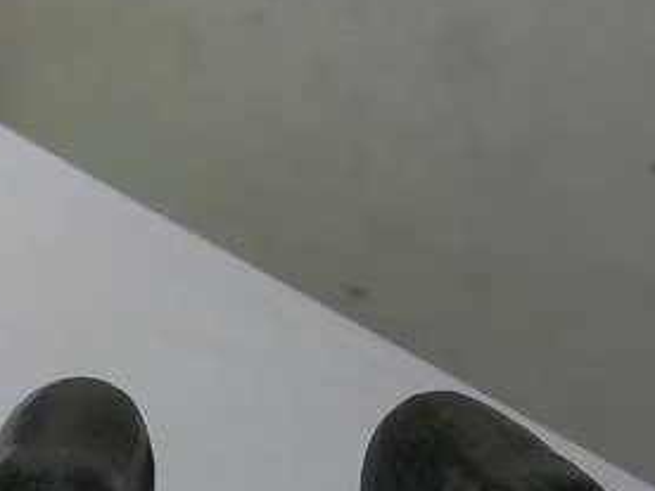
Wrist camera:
> Could you check which is nearer to the camera, the spot at pixel x=596, y=5 or the spot at pixel x=444, y=468?
spot at pixel x=444, y=468
> Length of the straight line joining the spot at pixel x=444, y=468 and the spot at pixel x=596, y=5? I need it in millimeters. Number only.
827
> Find the distance between the spot at pixel x=516, y=266 and the camera. I need it in millimeters. Number only.
855
> Tell me the distance from the viewpoint to the spot at pixel x=380, y=231. I need it in millimeters. Number only.
888
> how far away is the spot at pixel x=599, y=226 from the camera in this shot
I need it in millimeters. Number only.
852
> Distance of the spot at pixel x=447, y=124 from the lens? I need it in millimeters. Number only.
868
